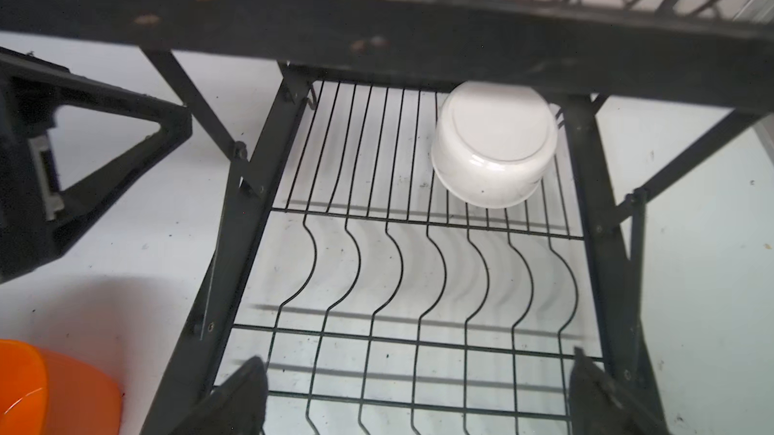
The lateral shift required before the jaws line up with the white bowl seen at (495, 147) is 2.5 inches to the right.
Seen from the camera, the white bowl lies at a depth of 10.2 inches.
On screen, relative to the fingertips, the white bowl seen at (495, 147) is higher.
